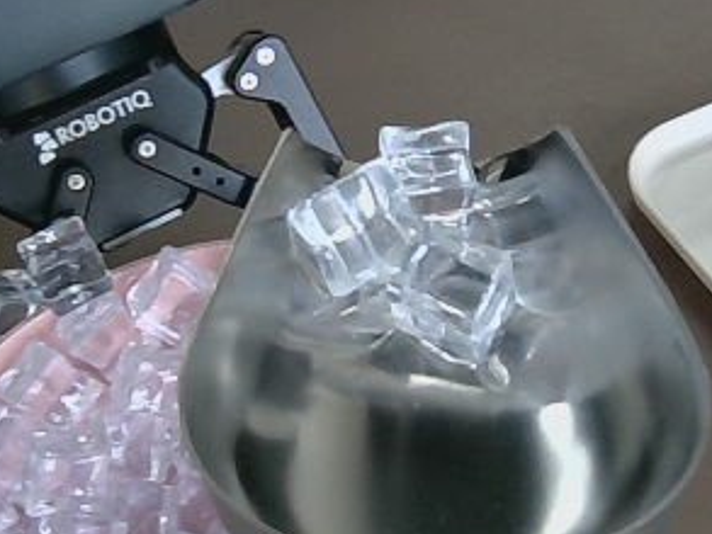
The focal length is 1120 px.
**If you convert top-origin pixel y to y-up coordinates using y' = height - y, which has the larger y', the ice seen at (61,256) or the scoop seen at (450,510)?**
the ice

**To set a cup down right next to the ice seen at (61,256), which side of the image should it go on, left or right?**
left

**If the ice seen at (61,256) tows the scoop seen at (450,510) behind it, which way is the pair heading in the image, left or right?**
left

